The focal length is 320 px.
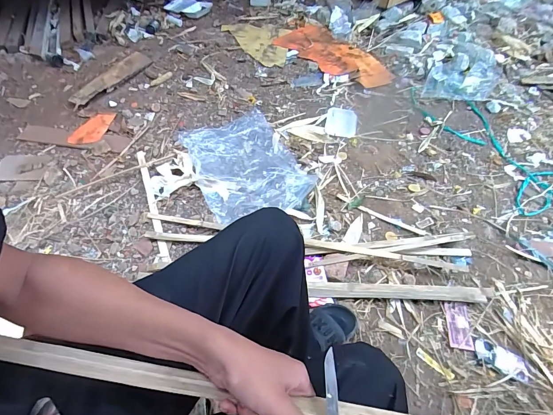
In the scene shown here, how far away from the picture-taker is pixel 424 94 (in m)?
1.402

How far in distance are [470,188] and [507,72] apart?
73.3cm

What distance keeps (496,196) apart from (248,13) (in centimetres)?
161.7

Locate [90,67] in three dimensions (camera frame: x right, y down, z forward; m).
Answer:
(-0.942, -0.710, 1.638)

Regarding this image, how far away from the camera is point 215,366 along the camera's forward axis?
12.16 inches

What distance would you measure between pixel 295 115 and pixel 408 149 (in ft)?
1.566

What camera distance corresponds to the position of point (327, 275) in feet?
3.009

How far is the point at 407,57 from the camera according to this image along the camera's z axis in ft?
5.067

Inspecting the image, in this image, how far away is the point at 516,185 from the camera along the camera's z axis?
3.605 ft

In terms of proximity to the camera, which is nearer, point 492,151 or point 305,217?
point 305,217

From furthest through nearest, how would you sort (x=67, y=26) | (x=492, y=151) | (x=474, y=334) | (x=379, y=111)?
1. (x=67, y=26)
2. (x=379, y=111)
3. (x=492, y=151)
4. (x=474, y=334)

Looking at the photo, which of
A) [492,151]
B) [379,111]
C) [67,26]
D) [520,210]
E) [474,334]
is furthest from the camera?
[67,26]

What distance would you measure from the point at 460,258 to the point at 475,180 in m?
0.336

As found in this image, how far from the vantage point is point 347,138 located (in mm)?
1270

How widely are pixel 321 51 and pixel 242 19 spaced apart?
0.597 metres

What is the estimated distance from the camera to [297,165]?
119.8 cm

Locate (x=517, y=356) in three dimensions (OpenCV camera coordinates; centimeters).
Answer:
(59.1, 36.4, 79.6)

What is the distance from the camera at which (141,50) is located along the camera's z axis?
5.510 feet

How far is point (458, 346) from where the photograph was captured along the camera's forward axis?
0.813 m

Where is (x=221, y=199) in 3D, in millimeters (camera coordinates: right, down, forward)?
(-190, -27, 1117)

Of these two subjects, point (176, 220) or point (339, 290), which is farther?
point (176, 220)

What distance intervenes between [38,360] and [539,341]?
1.039 metres

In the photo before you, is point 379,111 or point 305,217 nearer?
point 305,217
